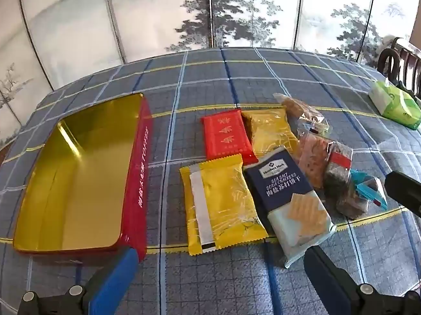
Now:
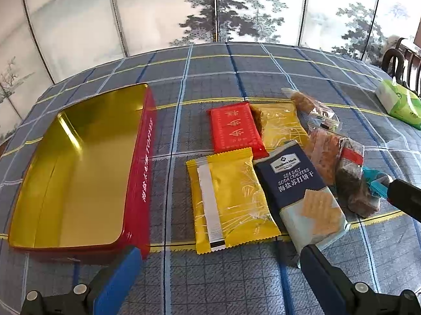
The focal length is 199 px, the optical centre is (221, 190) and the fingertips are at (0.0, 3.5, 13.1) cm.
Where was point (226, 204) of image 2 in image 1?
[217, 208]
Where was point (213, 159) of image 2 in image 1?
[204, 166]
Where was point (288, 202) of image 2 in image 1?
[275, 206]
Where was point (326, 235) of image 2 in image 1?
[312, 237]
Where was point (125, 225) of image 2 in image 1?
[122, 229]
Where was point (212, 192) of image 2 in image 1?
[203, 197]
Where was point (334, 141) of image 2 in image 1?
[322, 145]
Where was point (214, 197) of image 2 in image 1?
[205, 202]
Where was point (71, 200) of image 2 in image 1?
[72, 205]
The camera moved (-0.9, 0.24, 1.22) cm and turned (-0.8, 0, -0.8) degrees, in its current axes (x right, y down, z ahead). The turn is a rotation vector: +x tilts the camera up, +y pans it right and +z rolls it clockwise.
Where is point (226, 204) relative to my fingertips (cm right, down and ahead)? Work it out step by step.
Same point in image 1: (217, 208)
Lens distortion: small
With the camera's turn undone = (217, 208) rotated by (0.8, 0, 0.8) degrees = (217, 205)
Shift in x = 217 - 226 = -9 px, too small to triangulate
Depth by eye ≈ 17.8 cm
Right of the camera = (x - centre x) × depth / focal length = (226 - 221) × 17.8 / 199 = 0.4 cm
Down from the camera = (y - centre y) × depth / focal length = (204 - 190) × 17.8 / 199 = 1.3 cm
From the fingertips = (right, down, depth) - fingertips = (0.4, 1.3, 17.8) - (0.0, 3.5, 13.1) = (0.4, -2.2, 4.7) cm
Between the fingers? no
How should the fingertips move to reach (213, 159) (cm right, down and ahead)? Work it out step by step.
Same point in image 1: (204, 166)
Lens distortion: small
With the camera's turn undone = (204, 166) rotated by (0.8, 0, 0.8) degrees = (204, 163)
Shift in x = 204 - 213 = -9 px, too small to triangulate
Depth by eye ≈ 20.6 cm
Right of the camera = (x - centre x) × depth / focal length = (213 - 221) × 20.6 / 199 = -0.8 cm
Down from the camera = (y - centre y) × depth / focal length = (159 - 190) × 20.6 / 199 = -3.2 cm
From the fingertips = (right, down, depth) - fingertips = (-0.8, -3.2, 20.6) - (0.0, 3.5, 13.1) = (-0.8, -6.7, 7.5) cm
Between the fingers? no
